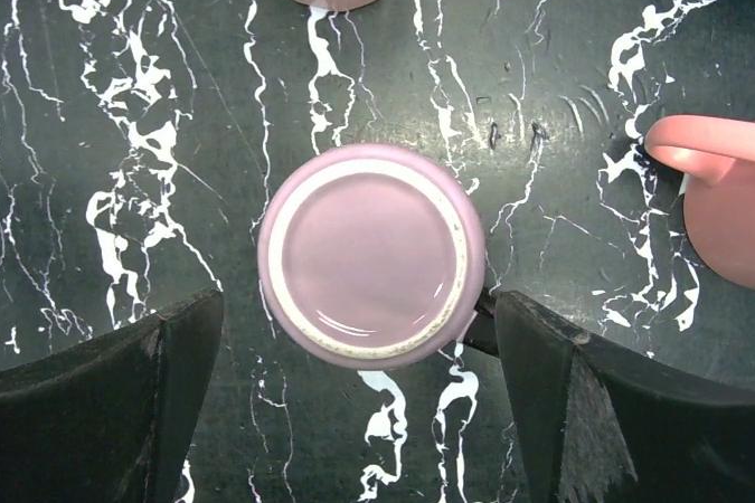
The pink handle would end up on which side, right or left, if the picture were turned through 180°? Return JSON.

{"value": "left"}

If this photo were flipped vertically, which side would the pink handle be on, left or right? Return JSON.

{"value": "right"}

